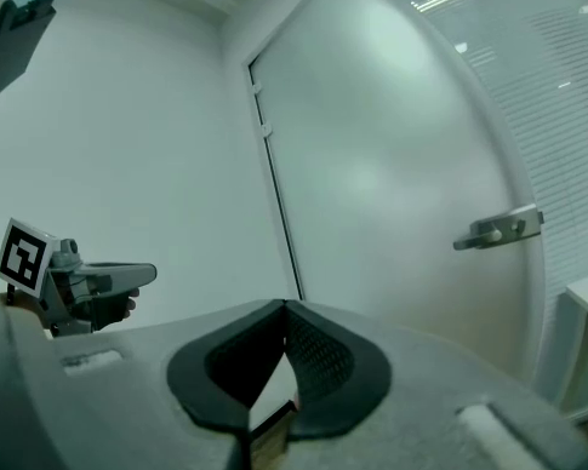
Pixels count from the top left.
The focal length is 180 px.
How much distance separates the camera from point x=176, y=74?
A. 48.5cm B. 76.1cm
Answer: B
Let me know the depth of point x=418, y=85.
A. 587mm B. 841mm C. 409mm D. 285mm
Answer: C
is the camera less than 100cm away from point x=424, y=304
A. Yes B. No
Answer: A
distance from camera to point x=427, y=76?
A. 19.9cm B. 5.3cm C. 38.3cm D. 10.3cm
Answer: C
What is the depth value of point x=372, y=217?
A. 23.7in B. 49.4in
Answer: A
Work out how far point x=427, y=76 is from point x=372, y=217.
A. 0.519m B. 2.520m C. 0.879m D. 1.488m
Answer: A
